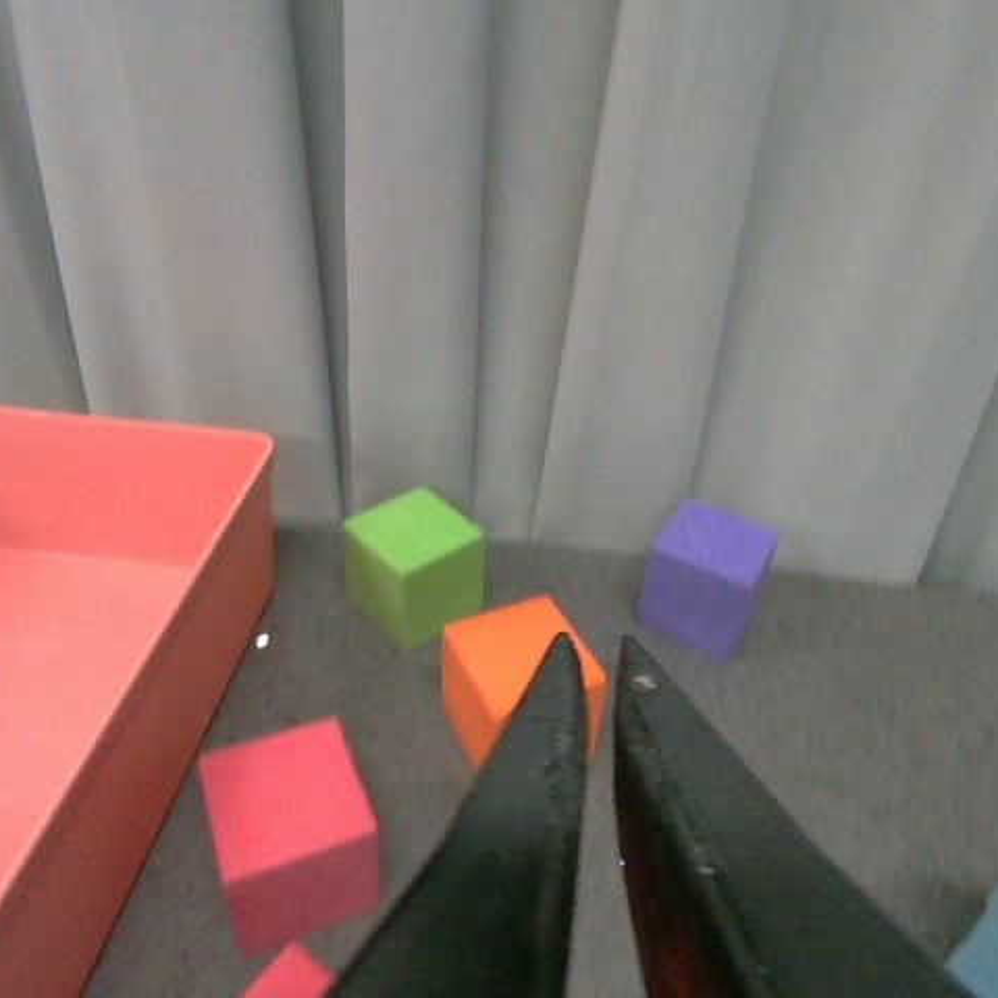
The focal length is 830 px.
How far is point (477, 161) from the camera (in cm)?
45.1
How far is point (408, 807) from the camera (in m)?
0.399
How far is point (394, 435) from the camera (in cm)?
53.7
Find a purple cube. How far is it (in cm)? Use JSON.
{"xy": [707, 562], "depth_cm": 47.1}
